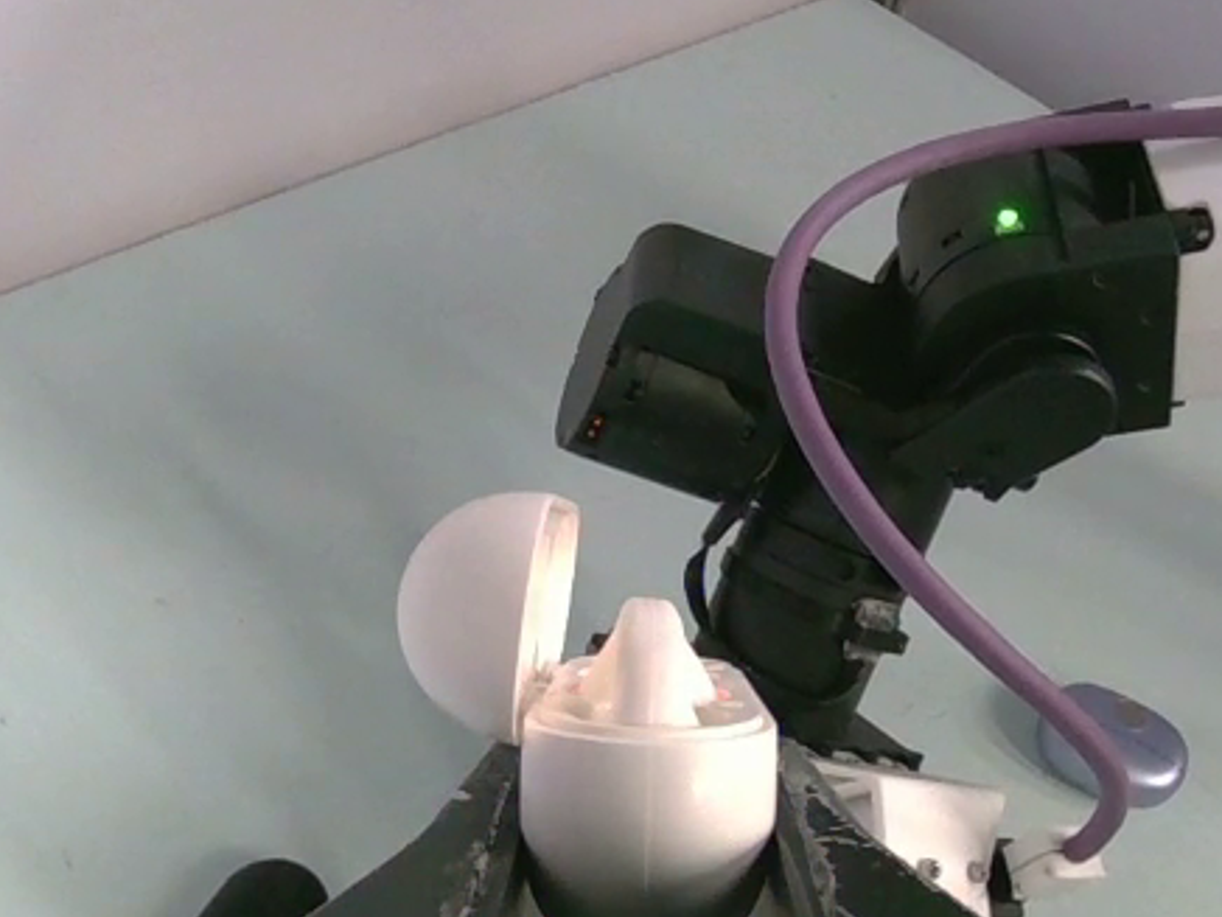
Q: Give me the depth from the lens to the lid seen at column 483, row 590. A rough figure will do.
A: In this image, the depth of the lid seen at column 483, row 590 is roughly 5 in.
